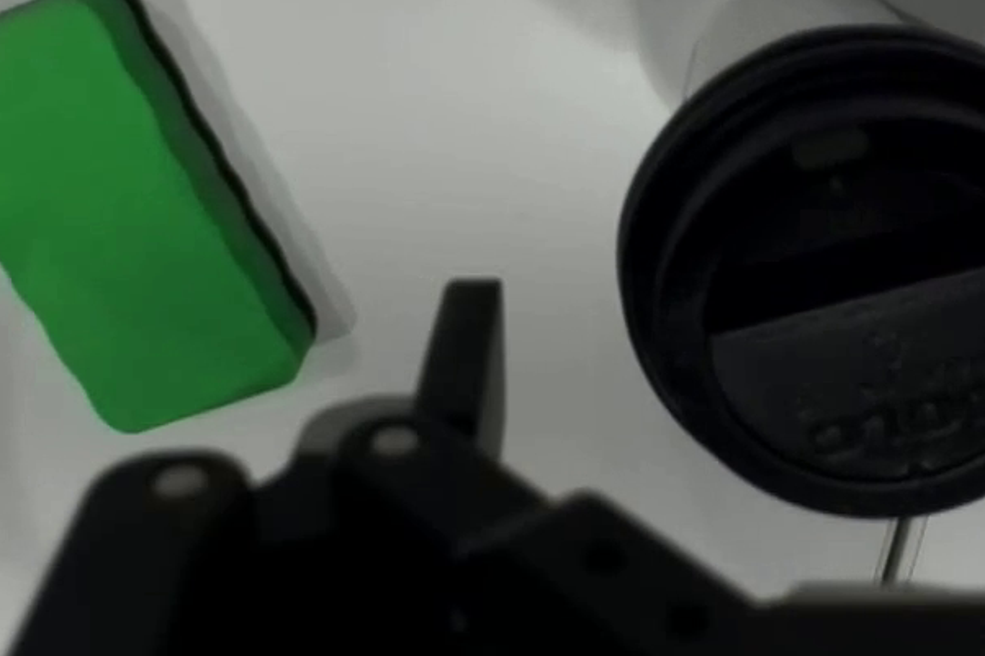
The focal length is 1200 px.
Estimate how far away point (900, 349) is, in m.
0.177
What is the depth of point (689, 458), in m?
0.322
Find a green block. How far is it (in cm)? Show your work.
Pixel: (103, 210)
Endpoints: (6, 274), (219, 151)
Span in the image = √((219 - 6)² + (274 - 151)²) = 246 px
True span ≈ 5.7 cm
Depth = focal length × true span / span in the image = 1200 × 5.7 / 246 = 27.8 cm
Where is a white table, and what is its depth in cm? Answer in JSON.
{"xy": [455, 138], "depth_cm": 28.5}
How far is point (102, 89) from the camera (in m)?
0.261
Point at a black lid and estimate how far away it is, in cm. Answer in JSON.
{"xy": [872, 368], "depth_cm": 17.9}
